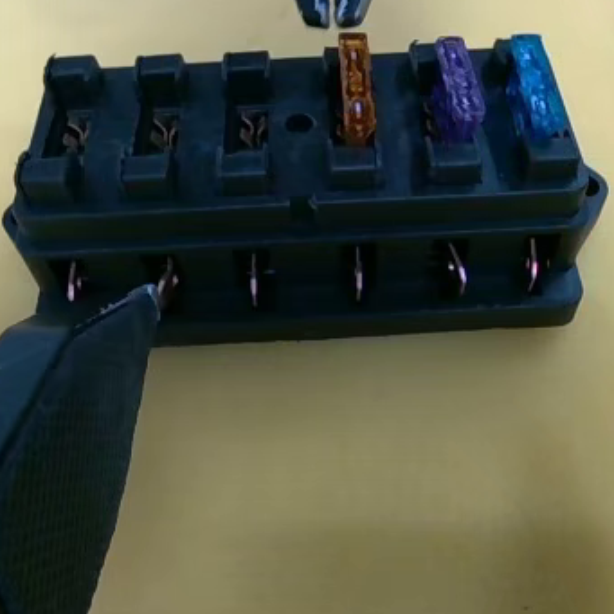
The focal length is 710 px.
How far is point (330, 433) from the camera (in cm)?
11.5
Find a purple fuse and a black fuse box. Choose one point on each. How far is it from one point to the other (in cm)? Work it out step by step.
Purple fuse: at (454, 99), depth ~ 11.0 cm
Black fuse box: at (211, 173), depth ~ 11.5 cm
Difference across the image ~ 4.0 cm
Depth difference = 11.5 - 11.0 = 0.5 cm
Straight-line distance = sqrt(difference across the image**2 + depth difference**2) = sqrt(4.0**2 + 0.5**2) = 4.0 cm
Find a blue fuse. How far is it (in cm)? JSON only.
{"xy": [535, 99], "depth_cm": 11.1}
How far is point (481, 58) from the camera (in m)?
0.127
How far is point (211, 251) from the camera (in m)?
0.115
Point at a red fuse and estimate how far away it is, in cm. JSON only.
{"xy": [359, 114], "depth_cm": 11.1}
